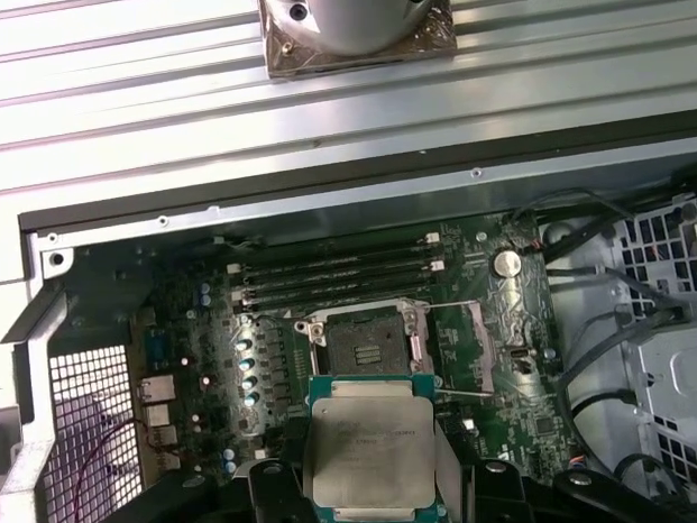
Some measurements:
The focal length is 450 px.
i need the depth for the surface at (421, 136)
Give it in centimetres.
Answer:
Around 36.9 cm.
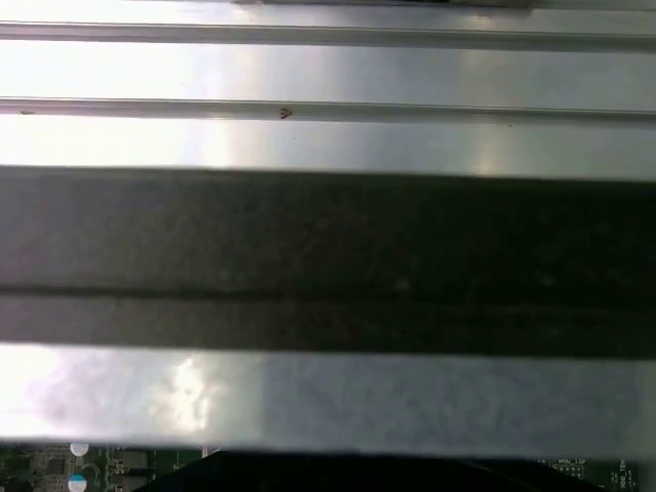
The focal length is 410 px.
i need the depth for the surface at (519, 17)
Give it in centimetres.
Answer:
Around 20.7 cm.
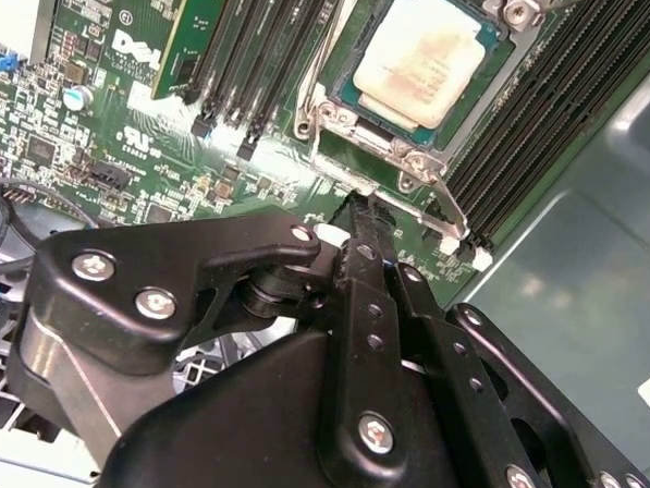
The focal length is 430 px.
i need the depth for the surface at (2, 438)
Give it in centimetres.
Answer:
Around 18.6 cm.
